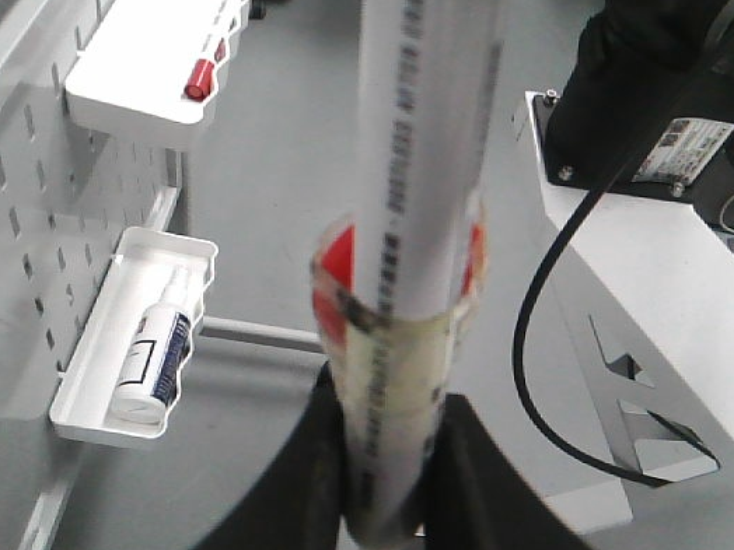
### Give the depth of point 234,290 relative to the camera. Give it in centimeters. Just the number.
123.3

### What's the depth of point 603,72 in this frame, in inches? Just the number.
14.4

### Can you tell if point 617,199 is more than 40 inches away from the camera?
No.

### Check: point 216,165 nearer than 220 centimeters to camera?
Yes.

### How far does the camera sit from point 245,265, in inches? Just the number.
50.0

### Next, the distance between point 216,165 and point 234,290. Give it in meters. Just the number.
0.310

